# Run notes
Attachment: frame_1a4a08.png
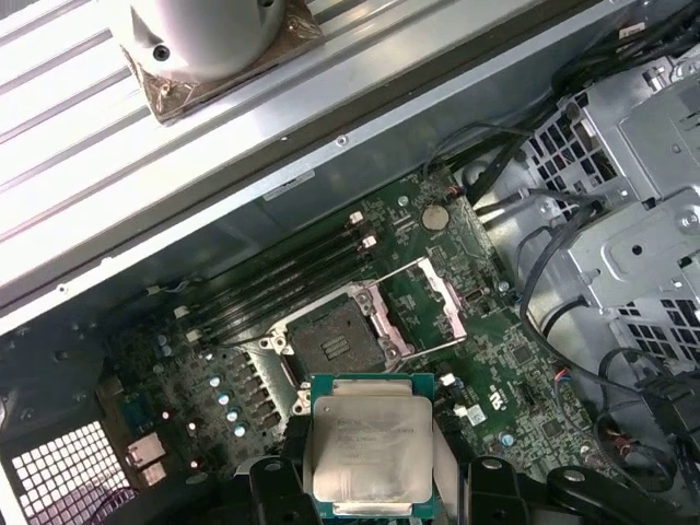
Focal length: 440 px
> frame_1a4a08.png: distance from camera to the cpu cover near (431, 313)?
~13.0 inches
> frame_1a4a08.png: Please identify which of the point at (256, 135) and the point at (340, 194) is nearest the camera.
the point at (340, 194)
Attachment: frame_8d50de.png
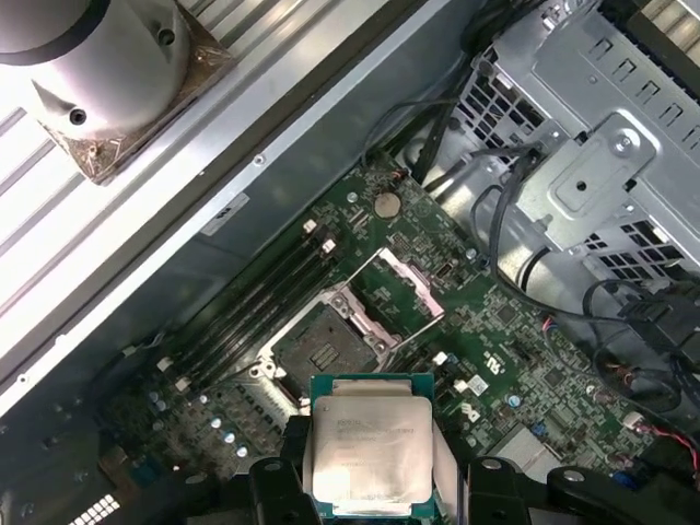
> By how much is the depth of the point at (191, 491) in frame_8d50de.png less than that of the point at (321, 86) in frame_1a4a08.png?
10.5 inches
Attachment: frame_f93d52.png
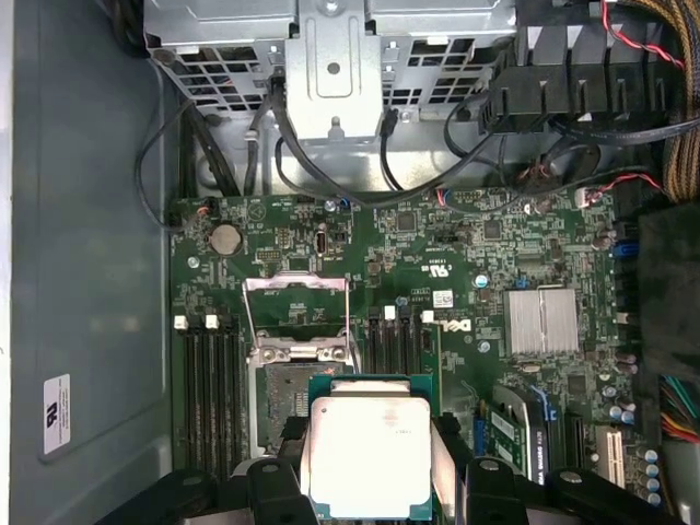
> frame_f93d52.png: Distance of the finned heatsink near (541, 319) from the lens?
~11.1 inches
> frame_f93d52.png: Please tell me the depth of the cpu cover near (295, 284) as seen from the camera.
~11.5 inches
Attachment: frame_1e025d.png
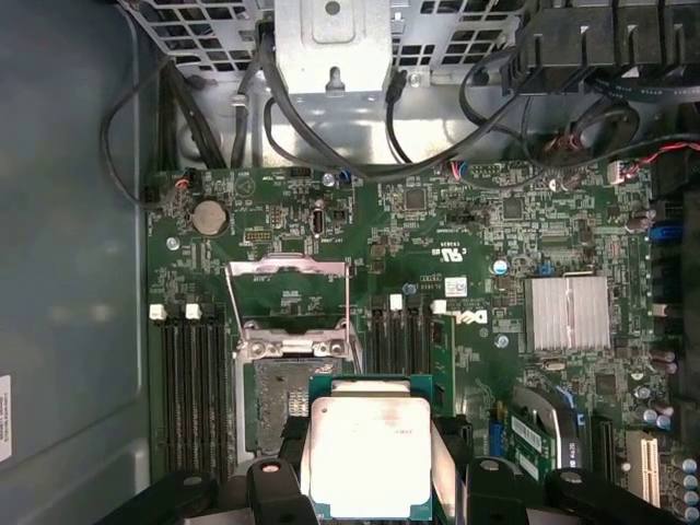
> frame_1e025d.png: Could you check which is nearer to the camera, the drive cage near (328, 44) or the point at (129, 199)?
the drive cage near (328, 44)
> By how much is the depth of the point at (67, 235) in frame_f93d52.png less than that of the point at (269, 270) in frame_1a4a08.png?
5.5 inches
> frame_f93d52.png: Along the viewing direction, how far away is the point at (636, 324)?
~11.0 inches
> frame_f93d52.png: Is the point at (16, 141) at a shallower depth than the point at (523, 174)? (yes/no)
yes
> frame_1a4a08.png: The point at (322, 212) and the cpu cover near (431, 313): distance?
~4.4 inches
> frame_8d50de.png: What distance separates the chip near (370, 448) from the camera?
~6.1 inches
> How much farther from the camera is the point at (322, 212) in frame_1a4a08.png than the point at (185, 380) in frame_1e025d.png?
2.8 inches
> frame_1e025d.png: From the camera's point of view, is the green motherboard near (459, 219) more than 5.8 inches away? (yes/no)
yes
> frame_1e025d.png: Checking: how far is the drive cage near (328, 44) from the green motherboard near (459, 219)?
~4.8 inches
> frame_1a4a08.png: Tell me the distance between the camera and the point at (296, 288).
~13.1 inches
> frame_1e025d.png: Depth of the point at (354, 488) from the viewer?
~6.0 inches
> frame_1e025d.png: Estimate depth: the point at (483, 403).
~10.1 inches
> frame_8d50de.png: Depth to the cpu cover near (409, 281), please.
~13.0 inches
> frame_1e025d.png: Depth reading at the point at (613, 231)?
~10.1 inches
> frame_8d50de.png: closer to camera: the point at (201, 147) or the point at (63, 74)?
the point at (63, 74)
